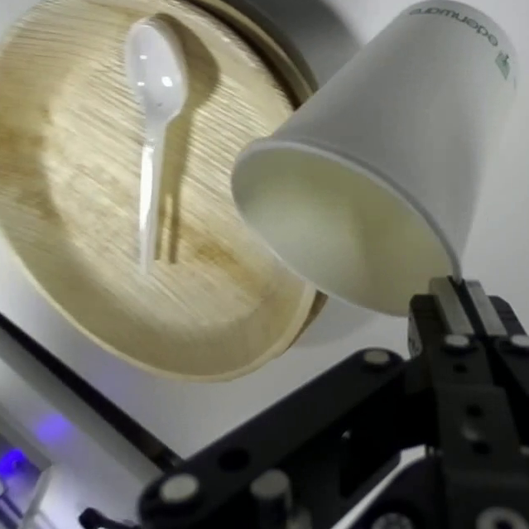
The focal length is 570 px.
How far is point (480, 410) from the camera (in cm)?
9.5
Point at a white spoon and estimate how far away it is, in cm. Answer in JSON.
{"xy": [157, 75], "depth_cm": 32.0}
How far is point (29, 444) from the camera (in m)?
0.575
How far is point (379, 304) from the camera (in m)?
0.203
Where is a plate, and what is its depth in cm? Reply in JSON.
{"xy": [71, 216], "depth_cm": 39.5}
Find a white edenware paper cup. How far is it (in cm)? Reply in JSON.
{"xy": [432, 99], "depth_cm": 17.0}
